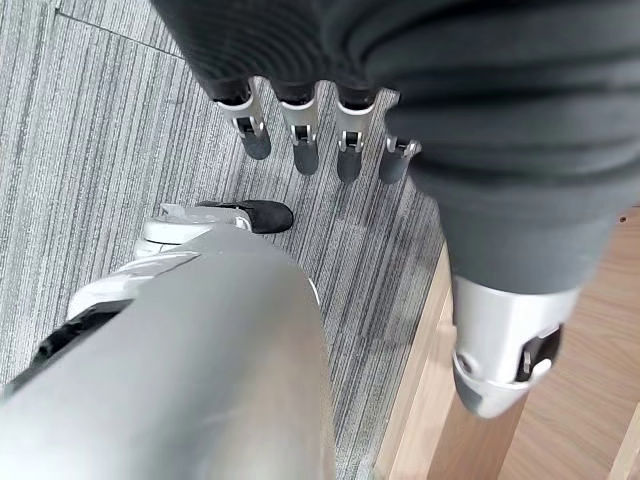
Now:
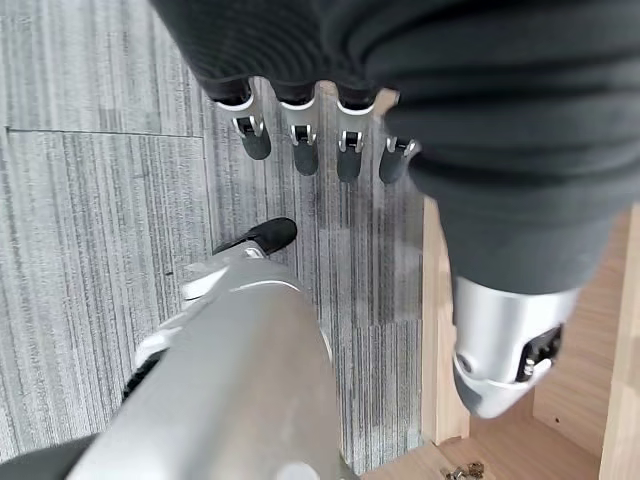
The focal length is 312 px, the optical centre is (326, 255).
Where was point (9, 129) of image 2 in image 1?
[58, 12]
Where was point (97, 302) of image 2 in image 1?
[85, 216]
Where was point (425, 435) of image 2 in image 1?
[378, 470]
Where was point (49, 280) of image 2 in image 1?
[44, 176]
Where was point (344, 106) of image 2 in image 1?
on the gripper
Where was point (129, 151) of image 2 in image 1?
[170, 73]
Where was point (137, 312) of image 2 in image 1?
[123, 240]
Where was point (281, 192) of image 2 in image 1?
hidden
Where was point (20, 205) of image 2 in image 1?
[42, 90]
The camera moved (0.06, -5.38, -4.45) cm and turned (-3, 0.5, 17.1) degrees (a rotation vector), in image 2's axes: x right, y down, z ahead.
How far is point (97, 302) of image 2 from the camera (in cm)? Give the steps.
Same point in image 1: (85, 216)
Lens distortion: small
Corrected for the turn = (85, 216) rotated by (3, -0.5, -17.1) degrees = (77, 273)
Disparity in y = 273 - 302 = -29 px
Pixels from centre = 273 - 255 = 18 px
Depth = (focal length × move down - pixels from centre × move ahead) / disparity = (312 × (-5.38) - 18 × (-4.45)) / (-29) = (-1678.56 - (-80.1)) / (-29) = -1598.46 / (-29) = 55.1 cm
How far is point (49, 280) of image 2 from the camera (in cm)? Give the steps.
Same point in image 1: (44, 176)
Lens distortion: small
Corrected for the turn = (44, 176) rotated by (3, -0.5, -17.1) degrees = (23, 247)
Disparity in y = 247 - 280 = -33 px
Pixels from centre = 247 - 255 = -8 px
Depth = (focal length × move down - pixels from centre × move ahead) / disparity = (312 × (-5.38) - (-8) × (-4.45)) / (-33) = (-1678.56 - 35.6) / (-33) = -1714.16 / (-33) = 51.9 cm
